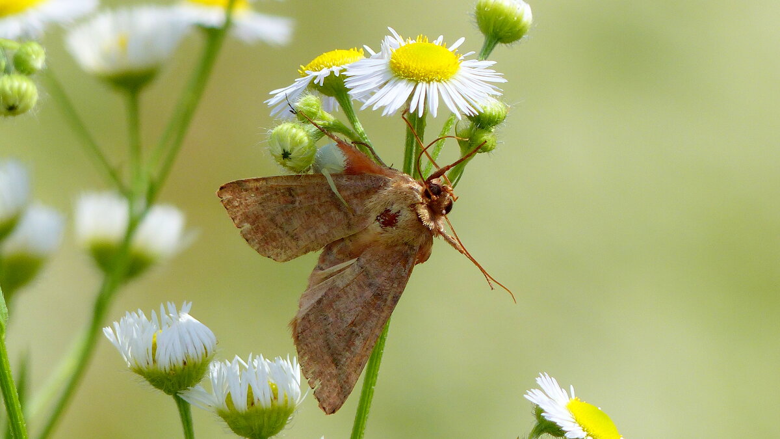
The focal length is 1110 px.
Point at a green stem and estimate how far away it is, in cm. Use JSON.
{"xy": [82, 131], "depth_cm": 14.4}
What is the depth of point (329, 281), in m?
0.114
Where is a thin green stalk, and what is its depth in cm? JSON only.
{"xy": [382, 337], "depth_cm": 11.5}
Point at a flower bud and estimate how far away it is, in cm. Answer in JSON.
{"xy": [164, 346], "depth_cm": 11.5}
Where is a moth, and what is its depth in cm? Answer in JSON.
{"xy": [350, 256], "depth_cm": 11.7}
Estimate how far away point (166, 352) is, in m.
0.114
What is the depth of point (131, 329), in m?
0.117
